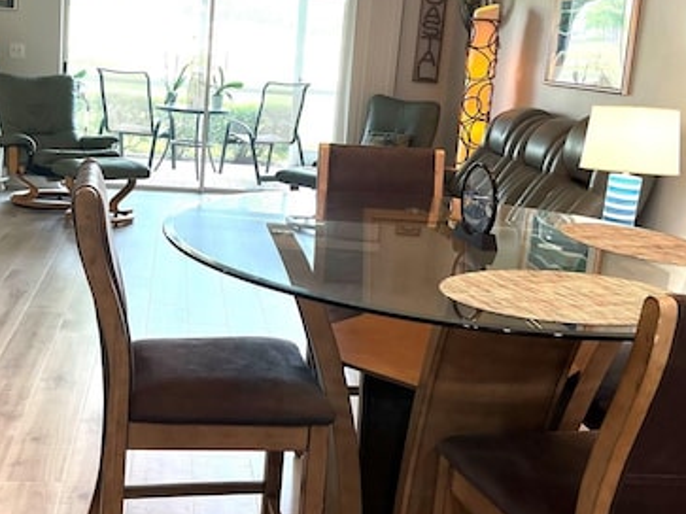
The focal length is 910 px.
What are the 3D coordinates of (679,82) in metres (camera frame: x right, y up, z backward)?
(1.47, 0.77, -4.08)

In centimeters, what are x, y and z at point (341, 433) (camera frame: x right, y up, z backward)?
(-1, -38, -198)

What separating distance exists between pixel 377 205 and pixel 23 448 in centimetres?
131

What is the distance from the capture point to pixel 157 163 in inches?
288

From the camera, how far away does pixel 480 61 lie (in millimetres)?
5967

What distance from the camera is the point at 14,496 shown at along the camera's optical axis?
241cm

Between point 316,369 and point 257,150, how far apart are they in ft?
18.2

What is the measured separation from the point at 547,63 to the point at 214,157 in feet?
9.59

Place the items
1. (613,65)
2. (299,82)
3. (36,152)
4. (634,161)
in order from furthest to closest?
(299,82)
(36,152)
(613,65)
(634,161)

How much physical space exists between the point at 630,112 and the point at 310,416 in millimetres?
2266

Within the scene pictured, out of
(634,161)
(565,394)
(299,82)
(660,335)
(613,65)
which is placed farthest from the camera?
(299,82)

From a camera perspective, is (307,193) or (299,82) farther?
(299,82)

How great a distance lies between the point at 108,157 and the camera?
19.6ft

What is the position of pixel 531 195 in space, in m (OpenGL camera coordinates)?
(0.90, 0.30, -4.42)

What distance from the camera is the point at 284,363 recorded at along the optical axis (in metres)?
2.02

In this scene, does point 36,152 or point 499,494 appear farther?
point 36,152

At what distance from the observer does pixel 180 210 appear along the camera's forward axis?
2.57m

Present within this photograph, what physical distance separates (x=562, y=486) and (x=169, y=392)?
77 cm

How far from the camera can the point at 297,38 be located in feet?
23.6

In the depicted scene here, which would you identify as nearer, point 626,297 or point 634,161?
point 626,297

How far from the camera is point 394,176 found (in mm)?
3195

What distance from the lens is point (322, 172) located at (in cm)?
315

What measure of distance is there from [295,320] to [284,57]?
366 centimetres
